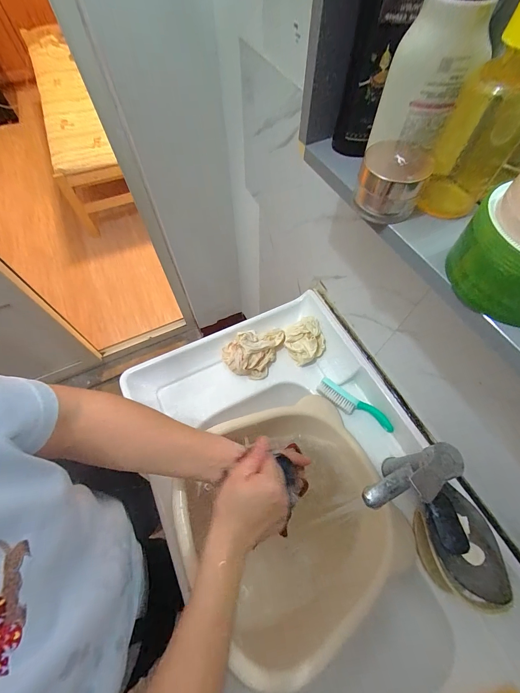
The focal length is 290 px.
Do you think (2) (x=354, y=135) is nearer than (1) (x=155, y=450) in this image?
Yes

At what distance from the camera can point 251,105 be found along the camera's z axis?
675 mm

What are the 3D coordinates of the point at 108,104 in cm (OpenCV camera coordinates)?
(-33.6, -53.7, 63.2)

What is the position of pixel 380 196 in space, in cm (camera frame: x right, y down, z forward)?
(11.0, -13.6, 25.9)

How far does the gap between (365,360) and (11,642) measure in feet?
1.869

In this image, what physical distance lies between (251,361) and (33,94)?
2671mm

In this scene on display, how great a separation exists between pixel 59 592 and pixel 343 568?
0.426 meters

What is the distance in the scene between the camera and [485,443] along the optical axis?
1.373ft

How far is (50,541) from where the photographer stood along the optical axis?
240 mm

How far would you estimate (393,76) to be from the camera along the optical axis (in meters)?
0.239

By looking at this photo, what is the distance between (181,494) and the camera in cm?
39.8

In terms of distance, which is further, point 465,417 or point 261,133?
point 261,133

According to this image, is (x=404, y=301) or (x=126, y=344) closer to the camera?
(x=404, y=301)

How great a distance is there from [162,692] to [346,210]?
0.614 metres

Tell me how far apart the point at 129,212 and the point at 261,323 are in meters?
2.109

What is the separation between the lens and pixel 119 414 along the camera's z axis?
1.128 ft

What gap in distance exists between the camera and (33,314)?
3.437ft

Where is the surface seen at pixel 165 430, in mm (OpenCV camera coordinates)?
(-122, 108, 366)

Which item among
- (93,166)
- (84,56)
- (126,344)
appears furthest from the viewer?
(93,166)

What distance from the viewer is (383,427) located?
555 mm

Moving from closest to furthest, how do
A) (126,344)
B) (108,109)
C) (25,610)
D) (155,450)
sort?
(25,610) < (155,450) < (108,109) < (126,344)

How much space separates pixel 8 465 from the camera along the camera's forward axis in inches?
9.19

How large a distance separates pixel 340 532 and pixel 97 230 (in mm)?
2175
